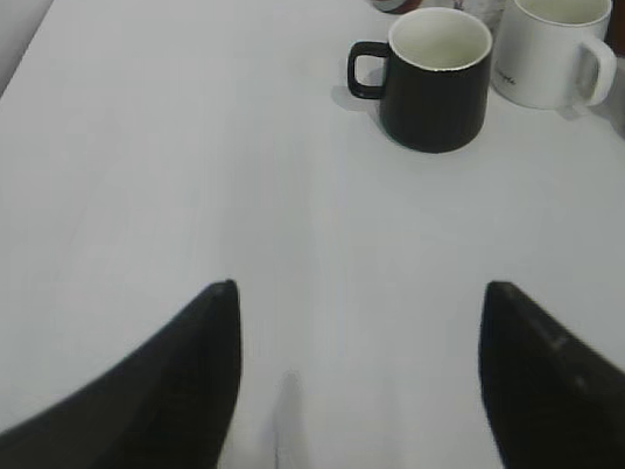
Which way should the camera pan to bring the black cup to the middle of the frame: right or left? right
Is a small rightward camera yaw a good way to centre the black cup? yes
